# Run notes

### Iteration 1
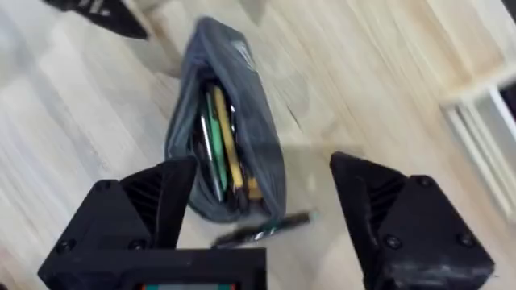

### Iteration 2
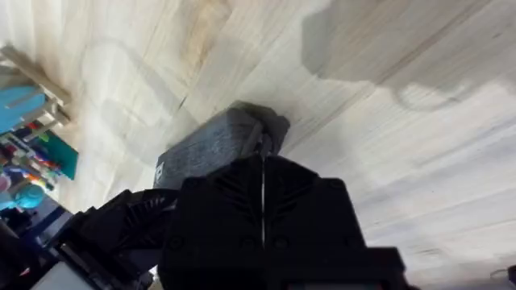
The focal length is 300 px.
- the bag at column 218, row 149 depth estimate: 303 mm
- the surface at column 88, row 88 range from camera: 441 mm
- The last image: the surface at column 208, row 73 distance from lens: 319 mm
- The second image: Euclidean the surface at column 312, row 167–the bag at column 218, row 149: 113 mm
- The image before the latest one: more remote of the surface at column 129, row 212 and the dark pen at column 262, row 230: the dark pen at column 262, row 230
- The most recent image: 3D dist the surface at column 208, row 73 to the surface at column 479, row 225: 318 mm
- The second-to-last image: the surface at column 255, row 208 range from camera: 338 mm
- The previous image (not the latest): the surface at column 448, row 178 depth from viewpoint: 380 mm
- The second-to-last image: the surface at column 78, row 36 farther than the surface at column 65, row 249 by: 232 mm
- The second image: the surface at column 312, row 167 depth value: 343 mm
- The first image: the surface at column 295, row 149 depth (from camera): 371 mm
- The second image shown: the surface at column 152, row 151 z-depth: 477 mm
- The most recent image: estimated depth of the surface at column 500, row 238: 292 mm
